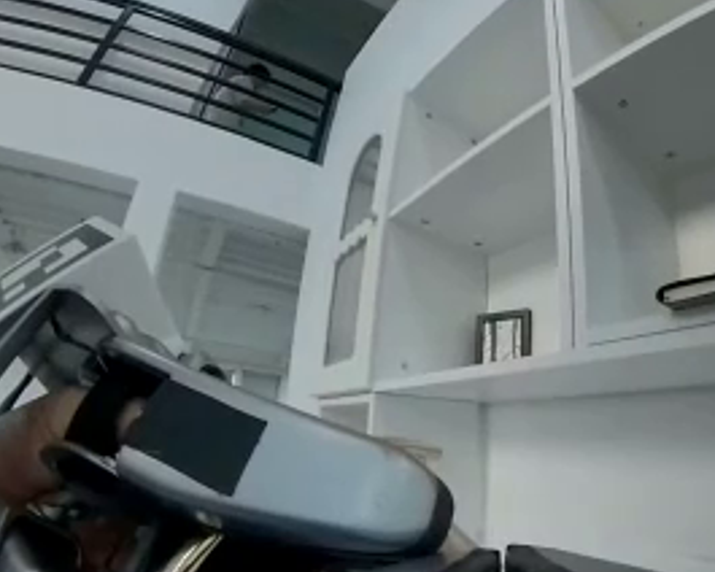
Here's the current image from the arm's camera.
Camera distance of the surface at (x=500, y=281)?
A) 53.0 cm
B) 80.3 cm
B
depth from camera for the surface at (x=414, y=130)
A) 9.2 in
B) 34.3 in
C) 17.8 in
B
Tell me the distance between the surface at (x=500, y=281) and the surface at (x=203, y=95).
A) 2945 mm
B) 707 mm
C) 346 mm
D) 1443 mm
A
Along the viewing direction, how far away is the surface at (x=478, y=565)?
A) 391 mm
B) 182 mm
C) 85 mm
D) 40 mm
C
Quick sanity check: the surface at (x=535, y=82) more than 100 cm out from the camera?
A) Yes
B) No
B
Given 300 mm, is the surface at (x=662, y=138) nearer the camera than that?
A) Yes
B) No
B
